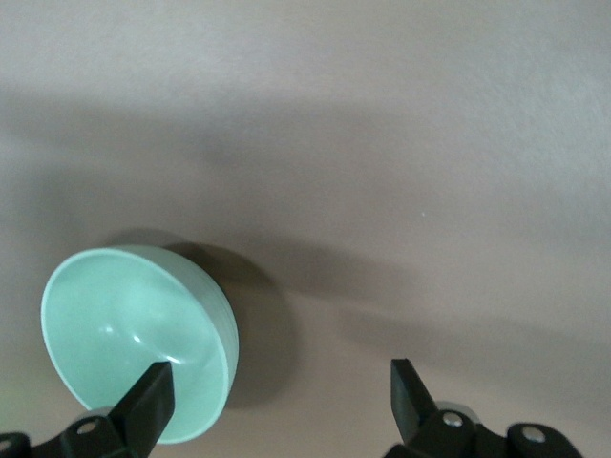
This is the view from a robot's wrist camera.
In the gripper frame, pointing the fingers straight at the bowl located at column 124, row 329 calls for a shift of 12.2 cm to the left and 2.5 cm down.
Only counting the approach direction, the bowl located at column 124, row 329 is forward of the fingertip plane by 10.4 cm.
